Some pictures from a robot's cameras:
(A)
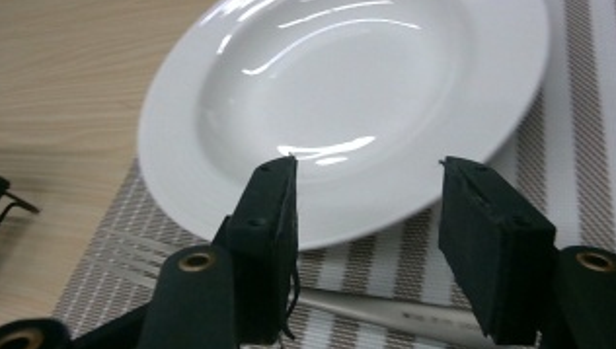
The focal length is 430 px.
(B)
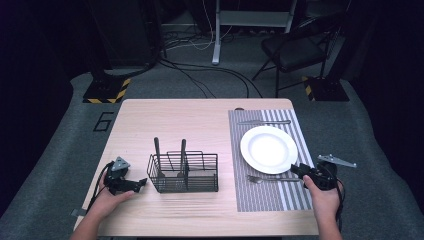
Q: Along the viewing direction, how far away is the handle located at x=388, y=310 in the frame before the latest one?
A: 16.5 centimeters
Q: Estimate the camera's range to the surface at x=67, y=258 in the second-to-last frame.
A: 26.1 centimeters
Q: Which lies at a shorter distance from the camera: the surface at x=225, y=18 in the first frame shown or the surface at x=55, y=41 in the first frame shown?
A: The surface at x=225, y=18 in the first frame shown
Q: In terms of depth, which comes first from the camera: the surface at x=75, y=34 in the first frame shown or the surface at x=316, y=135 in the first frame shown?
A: The surface at x=316, y=135 in the first frame shown
